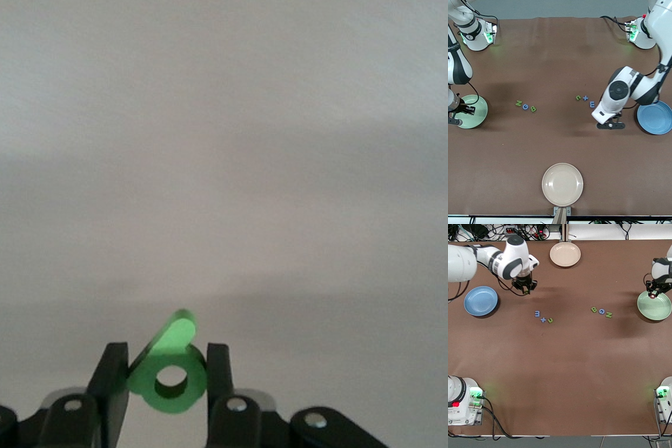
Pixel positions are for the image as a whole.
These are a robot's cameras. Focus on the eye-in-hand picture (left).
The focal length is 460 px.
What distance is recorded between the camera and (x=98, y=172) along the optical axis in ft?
0.675

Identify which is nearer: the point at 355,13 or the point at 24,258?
the point at 355,13

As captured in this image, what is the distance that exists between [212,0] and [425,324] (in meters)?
0.177

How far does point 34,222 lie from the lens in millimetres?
211

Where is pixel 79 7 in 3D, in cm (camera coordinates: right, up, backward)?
(-6.3, 9.4, -19.1)

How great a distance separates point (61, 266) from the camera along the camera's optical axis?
0.215 m

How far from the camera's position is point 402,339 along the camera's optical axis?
8.79 inches

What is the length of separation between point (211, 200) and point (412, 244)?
9.4 cm

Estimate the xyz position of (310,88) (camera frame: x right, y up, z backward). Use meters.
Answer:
(0.037, 0.059, -0.198)

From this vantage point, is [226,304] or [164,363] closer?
[164,363]

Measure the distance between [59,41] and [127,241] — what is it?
94mm

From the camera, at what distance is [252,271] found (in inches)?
8.50

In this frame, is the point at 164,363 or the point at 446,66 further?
the point at 446,66

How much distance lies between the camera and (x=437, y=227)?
8.33 inches

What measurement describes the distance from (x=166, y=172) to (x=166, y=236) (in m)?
0.030

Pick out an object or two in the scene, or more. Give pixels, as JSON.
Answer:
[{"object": "green letter", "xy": [166, 372]}]

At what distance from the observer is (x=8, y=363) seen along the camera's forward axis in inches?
8.90

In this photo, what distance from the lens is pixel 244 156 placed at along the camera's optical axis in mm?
205
